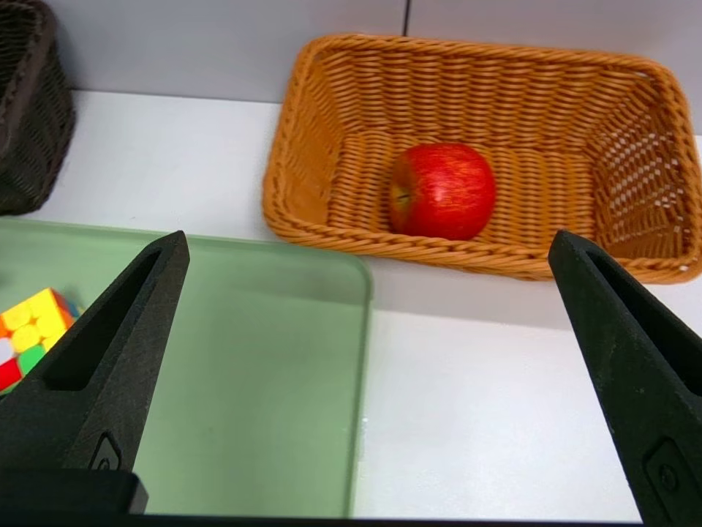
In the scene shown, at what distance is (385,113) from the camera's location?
0.44 meters

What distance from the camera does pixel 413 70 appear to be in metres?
0.41

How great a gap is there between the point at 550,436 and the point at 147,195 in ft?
1.29

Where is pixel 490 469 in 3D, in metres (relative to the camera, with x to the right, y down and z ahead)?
(0.097, 0.144, 0.334)

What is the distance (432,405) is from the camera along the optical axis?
353 mm

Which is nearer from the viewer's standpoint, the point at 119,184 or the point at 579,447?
the point at 579,447

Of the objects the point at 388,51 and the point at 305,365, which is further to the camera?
the point at 388,51

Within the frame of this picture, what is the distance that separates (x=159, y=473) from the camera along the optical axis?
33.0cm

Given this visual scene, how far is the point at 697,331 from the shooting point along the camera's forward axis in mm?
379

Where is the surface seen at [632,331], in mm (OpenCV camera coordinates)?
(50, 12, 86)

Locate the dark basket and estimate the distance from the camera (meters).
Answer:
(23, 146), 0.373 meters

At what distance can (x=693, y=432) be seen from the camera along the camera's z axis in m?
0.07

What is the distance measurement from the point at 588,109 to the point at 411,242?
0.22 meters

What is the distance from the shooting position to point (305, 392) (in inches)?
13.99

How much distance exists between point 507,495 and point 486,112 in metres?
0.31

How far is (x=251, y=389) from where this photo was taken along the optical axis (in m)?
0.36

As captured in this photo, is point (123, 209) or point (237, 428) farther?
point (123, 209)

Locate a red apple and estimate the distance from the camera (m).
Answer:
(442, 190), 0.330 m

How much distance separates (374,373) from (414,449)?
0.06m
